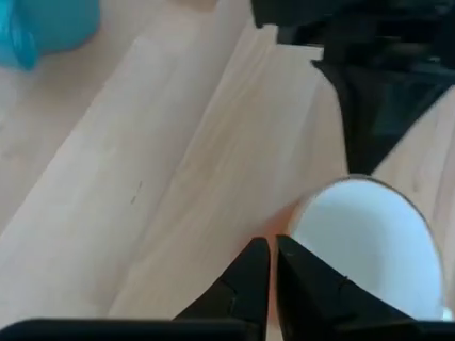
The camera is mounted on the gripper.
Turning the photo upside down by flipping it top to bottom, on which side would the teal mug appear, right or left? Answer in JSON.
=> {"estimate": "left"}
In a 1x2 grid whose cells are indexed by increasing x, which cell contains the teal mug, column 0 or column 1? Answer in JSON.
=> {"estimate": "column 0"}
